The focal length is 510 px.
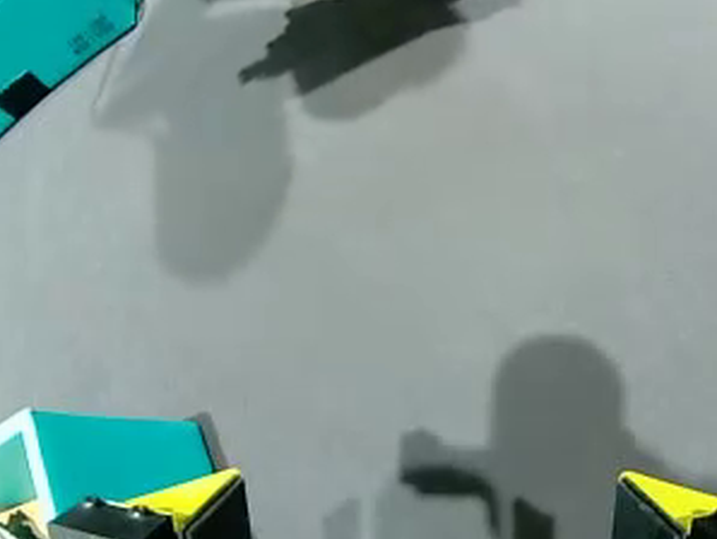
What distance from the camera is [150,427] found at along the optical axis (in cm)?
26.6

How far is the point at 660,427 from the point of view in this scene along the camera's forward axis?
236mm

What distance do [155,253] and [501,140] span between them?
0.256m

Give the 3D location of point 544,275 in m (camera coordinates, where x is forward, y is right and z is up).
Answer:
(0.278, 0.106, -0.003)

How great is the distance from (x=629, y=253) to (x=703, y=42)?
7.59 inches

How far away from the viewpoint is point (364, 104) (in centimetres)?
34.5

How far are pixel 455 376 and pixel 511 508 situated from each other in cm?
8.1

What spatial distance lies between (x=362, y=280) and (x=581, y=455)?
163mm

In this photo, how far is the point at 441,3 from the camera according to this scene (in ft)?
1.169

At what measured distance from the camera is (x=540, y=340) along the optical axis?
269 millimetres

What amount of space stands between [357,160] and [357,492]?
0.208 m

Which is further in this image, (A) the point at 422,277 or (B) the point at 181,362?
(B) the point at 181,362

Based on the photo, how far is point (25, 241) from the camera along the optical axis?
0.413 metres

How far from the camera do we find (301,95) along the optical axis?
362mm

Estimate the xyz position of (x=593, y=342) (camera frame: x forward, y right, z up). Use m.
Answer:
(0.260, 0.130, -0.041)

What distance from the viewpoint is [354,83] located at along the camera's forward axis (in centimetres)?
35.3

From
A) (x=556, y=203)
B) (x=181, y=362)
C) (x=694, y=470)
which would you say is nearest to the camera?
(x=694, y=470)

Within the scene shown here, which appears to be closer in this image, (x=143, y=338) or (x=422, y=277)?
(x=422, y=277)

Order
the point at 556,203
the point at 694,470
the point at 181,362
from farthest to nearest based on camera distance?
the point at 181,362, the point at 556,203, the point at 694,470

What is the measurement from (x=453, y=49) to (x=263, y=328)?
0.233 metres

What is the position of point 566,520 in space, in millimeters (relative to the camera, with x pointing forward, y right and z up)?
(237, 109, -138)

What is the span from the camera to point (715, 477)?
0.217 m
